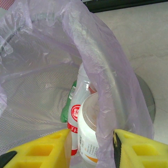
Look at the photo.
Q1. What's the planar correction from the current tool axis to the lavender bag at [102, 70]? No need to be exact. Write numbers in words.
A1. right by seven millimetres; up by thirty-seven millimetres

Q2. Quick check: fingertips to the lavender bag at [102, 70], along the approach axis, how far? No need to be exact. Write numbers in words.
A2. twenty-seven millimetres

